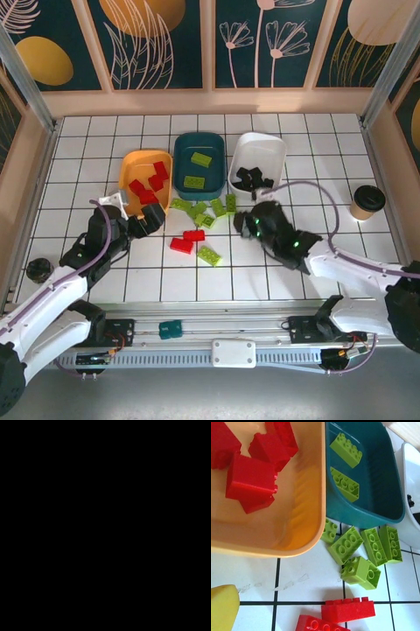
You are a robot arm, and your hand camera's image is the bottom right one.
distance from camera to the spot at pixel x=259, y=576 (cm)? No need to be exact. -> 21 cm
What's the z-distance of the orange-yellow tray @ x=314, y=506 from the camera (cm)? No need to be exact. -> 21 cm
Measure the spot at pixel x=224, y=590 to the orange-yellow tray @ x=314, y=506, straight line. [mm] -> 144 mm
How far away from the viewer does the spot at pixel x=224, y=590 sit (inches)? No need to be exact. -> 3 in
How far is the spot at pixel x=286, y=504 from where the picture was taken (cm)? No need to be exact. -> 25 cm
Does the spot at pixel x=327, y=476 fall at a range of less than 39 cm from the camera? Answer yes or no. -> Yes
